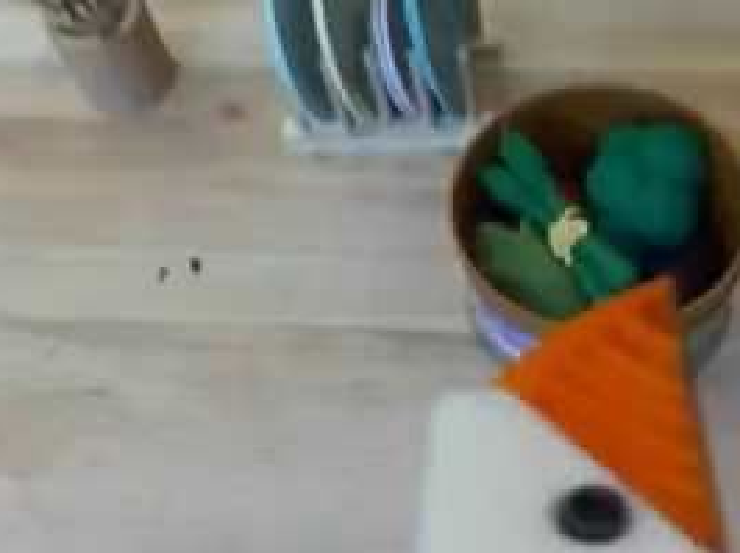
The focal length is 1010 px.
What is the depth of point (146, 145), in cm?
62.2
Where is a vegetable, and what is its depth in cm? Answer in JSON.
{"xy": [541, 234], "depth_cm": 49.2}
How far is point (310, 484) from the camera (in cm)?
50.2
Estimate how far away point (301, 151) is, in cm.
61.0
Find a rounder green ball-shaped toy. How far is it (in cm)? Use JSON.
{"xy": [646, 176], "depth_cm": 46.4}
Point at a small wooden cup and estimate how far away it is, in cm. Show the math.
Position in the image: (109, 43)
Endpoints: (68, 69), (154, 24)
Apparent size = sqrt((154 - 68)^2 + (69 - 24)^2) = 97 px
Real size ≈ 5.7 cm
Distance from the camera = focal length * real size / apparent size = 1010 * 5.7 / 97 = 59.4 cm
